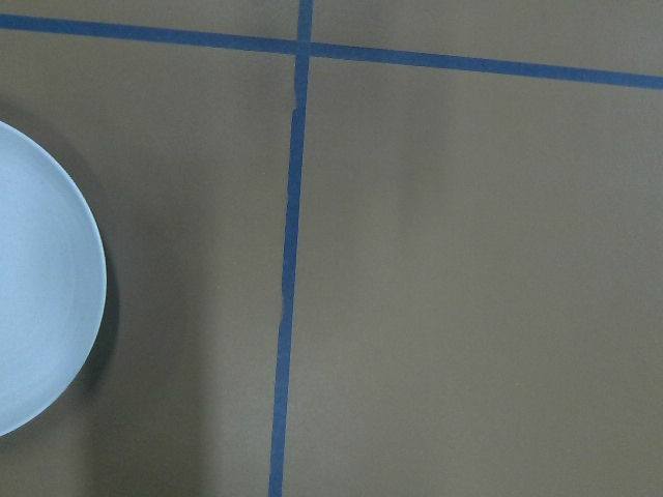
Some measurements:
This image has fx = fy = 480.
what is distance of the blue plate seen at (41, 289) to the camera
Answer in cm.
33.8
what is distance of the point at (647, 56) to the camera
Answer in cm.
37.2
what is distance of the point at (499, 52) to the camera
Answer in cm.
36.1
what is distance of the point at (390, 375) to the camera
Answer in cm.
36.4
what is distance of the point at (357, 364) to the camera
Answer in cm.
36.2
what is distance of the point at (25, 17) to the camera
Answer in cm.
33.2
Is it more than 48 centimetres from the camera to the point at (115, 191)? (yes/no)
no
